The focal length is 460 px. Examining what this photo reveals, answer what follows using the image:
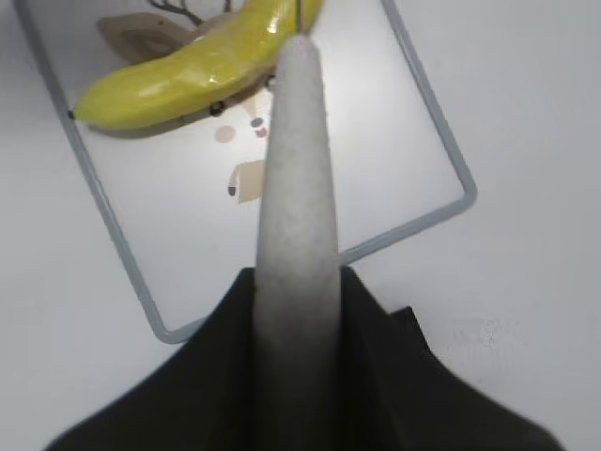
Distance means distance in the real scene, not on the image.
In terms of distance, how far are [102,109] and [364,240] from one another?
0.173m

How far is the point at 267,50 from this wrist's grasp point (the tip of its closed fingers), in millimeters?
186

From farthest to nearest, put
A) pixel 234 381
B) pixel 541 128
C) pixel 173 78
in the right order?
pixel 541 128 > pixel 173 78 > pixel 234 381

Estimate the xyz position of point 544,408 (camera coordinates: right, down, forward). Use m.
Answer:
(0.153, 0.127, 0.295)

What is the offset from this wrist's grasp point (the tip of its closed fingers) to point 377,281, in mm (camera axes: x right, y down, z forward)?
(49, 22, 176)

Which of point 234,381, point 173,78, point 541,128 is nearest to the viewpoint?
point 234,381

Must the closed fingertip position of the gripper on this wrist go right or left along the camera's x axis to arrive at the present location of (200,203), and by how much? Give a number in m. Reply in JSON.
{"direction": "left", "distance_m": 0.064}

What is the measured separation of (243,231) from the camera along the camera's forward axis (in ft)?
0.962

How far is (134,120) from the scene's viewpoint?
27.1 centimetres

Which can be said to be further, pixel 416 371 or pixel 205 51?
pixel 205 51

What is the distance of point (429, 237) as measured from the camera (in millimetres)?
295

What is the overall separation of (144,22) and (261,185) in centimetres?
12.7

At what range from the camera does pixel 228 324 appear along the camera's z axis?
0.291ft

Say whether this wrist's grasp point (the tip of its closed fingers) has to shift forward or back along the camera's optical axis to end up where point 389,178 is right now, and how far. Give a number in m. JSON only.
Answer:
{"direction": "forward", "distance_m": 0.169}

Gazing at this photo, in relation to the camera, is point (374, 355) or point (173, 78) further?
point (173, 78)

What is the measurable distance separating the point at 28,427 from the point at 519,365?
12.64 inches

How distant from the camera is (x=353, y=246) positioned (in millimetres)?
291

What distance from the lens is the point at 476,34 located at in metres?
0.292

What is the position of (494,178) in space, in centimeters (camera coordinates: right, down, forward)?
(12.1, -1.8, 29.3)

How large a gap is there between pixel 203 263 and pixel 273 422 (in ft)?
0.715

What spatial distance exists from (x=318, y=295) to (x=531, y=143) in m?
0.251

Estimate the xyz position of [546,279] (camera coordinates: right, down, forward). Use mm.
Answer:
(154, 45, 293)

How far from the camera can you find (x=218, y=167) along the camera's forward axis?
0.962 feet

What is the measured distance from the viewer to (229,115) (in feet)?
0.960

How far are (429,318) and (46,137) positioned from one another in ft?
0.896

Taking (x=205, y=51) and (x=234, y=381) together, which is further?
(x=205, y=51)

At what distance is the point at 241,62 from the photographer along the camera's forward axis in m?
0.265
